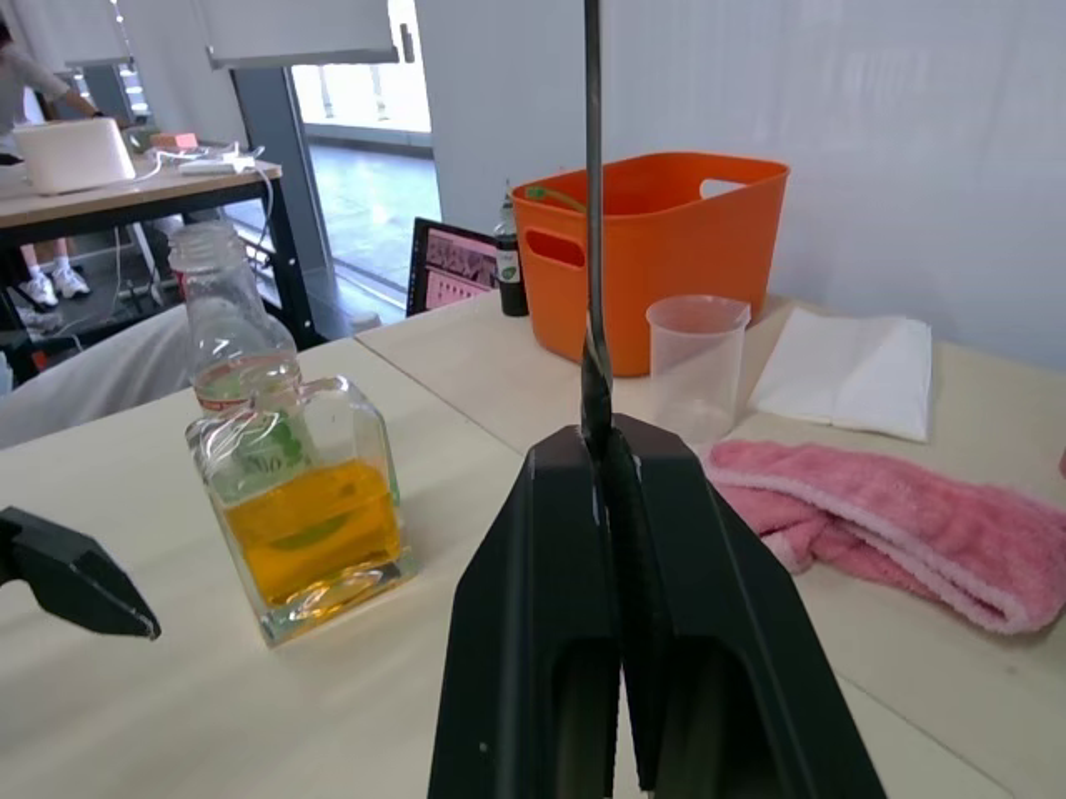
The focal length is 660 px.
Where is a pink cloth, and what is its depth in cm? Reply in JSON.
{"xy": [975, 548], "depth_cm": 32.9}
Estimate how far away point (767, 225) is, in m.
0.607
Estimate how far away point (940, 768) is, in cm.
26.6
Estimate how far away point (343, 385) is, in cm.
33.1
